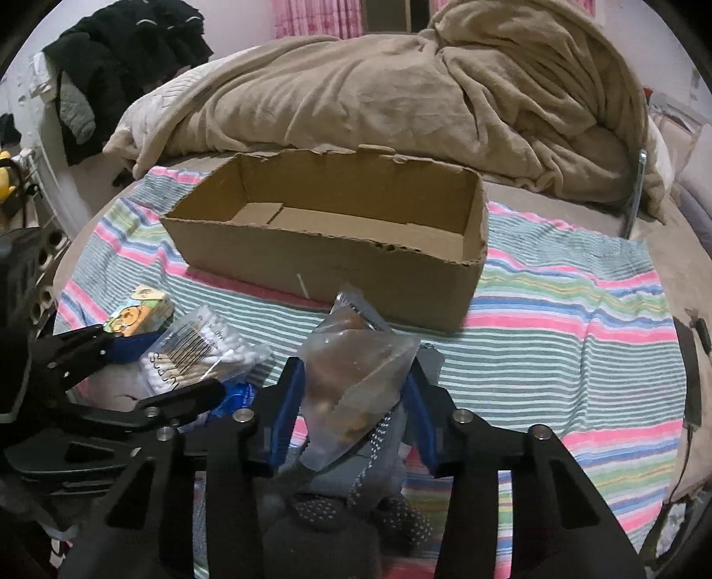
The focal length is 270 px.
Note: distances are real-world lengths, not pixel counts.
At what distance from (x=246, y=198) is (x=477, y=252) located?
26.1 cm

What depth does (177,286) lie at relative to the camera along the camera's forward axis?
8.93 inches

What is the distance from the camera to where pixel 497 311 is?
0.582ft

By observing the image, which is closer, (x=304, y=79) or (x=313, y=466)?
(x=313, y=466)

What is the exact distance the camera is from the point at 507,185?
1.208 ft

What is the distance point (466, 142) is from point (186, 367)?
1.427ft

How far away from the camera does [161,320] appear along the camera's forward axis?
0.620 feet

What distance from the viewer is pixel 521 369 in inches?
5.92

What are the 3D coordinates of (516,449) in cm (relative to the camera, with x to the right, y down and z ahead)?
(5.0, 4.7, 6.2)

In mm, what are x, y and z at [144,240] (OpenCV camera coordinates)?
(-295, -73, 303)

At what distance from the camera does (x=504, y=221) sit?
256mm

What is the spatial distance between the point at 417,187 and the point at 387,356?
0.555 feet

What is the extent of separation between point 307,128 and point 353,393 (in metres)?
0.460

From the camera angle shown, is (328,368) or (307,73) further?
(307,73)

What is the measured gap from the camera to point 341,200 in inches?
10.21

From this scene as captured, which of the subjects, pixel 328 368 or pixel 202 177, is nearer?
pixel 328 368

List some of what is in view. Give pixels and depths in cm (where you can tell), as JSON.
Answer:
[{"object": "clear snack bag", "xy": [356, 379]}, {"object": "striped cloth", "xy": [556, 321], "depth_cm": 16.5}, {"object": "tan blanket", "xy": [401, 89], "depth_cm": 33.9}]

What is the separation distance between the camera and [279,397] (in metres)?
0.089
